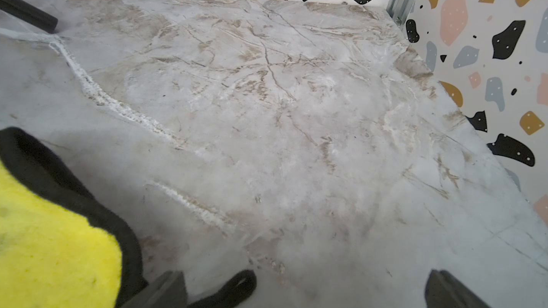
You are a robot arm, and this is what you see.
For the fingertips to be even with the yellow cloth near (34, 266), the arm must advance 2.0 cm.
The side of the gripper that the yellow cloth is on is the left.
